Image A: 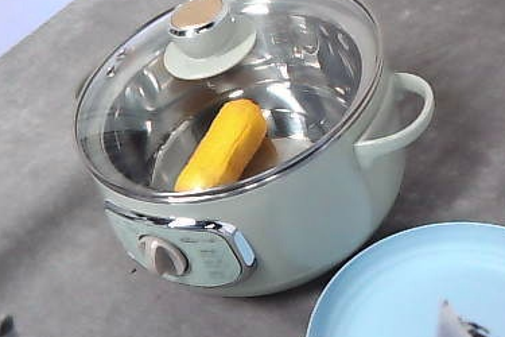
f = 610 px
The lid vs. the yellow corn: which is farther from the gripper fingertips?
The lid
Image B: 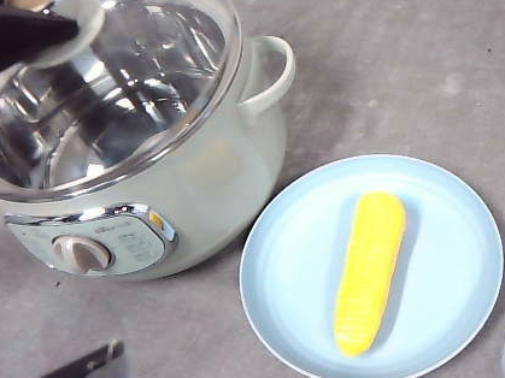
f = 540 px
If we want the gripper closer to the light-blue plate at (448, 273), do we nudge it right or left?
Right
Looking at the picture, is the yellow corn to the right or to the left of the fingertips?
Right
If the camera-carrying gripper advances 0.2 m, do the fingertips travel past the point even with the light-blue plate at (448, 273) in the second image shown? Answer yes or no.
No
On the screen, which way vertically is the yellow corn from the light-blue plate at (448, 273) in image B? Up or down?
Up
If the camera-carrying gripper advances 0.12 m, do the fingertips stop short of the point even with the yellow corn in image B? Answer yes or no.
Yes
